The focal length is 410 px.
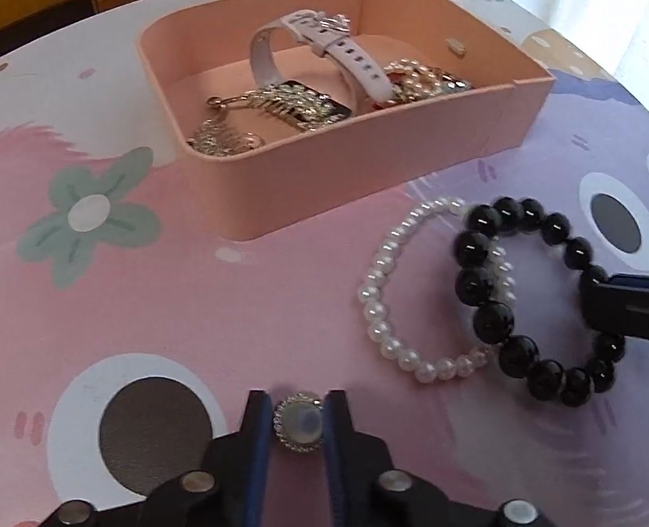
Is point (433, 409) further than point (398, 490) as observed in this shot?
Yes

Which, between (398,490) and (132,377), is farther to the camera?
(132,377)

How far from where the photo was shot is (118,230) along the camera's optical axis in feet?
0.528

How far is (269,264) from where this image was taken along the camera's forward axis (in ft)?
0.520

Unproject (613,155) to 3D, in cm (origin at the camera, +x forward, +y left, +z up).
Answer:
(22.6, -19.9, 7.7)

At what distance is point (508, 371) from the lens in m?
0.132

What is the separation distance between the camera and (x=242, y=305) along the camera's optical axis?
148 millimetres

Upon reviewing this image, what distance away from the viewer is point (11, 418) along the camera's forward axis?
115 millimetres

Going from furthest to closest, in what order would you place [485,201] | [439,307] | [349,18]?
[349,18]
[485,201]
[439,307]

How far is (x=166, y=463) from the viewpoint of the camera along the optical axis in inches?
4.58

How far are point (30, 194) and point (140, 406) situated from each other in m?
0.129

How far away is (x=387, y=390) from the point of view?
0.136 meters

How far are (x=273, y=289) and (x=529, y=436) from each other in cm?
11.3

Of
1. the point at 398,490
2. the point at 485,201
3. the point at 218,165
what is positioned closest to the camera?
the point at 398,490

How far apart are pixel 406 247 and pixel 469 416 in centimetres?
7.2

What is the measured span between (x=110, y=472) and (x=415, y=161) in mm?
173

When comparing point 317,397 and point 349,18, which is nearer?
point 317,397

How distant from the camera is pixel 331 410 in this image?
0.106 metres

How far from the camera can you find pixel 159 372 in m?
0.132

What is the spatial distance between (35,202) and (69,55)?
0.156m

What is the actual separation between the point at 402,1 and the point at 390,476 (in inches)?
10.50

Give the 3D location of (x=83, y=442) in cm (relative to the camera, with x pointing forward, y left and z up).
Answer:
(11.5, 8.4, -6.2)

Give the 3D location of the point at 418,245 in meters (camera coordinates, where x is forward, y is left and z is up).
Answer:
(0.168, -0.039, 0.008)
